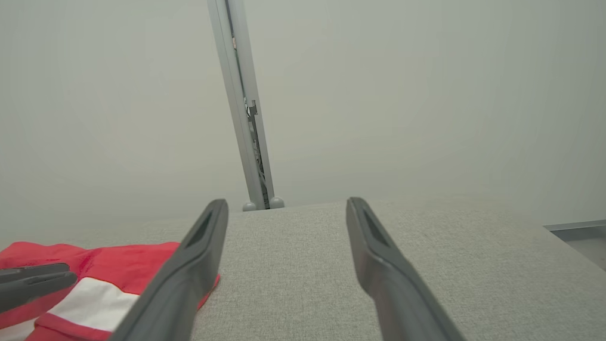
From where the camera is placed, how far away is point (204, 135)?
0.693 metres

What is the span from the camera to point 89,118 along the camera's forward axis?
0.660 m

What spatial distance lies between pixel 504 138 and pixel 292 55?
54.9 cm

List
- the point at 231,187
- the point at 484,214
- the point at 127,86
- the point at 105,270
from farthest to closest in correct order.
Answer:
the point at 231,187
the point at 127,86
the point at 484,214
the point at 105,270

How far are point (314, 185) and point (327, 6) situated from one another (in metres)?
0.422

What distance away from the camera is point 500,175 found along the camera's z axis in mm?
781

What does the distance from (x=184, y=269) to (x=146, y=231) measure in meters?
0.433

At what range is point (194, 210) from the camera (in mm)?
771

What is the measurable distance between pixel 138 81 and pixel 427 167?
2.381 feet

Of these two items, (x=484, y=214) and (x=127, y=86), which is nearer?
(x=484, y=214)

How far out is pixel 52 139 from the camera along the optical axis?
26.56 inches

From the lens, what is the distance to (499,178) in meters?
0.783

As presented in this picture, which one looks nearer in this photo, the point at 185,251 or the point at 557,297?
the point at 185,251

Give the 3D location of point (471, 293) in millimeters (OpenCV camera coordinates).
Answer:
(152, 112, 282)

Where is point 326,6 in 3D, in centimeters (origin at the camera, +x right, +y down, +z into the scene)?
(4.8, -34.2, 60.0)

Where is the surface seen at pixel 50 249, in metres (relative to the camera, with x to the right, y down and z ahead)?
(-0.258, 0.082, 0.280)

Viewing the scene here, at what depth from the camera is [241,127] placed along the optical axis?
0.695m

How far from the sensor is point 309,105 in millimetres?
688

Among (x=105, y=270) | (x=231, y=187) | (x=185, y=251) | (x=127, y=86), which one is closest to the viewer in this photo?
(x=185, y=251)

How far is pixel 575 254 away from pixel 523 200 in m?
0.569

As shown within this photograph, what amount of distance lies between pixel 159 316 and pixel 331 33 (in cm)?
65.5

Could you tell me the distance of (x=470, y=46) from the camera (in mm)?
644

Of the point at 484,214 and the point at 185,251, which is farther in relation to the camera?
the point at 484,214
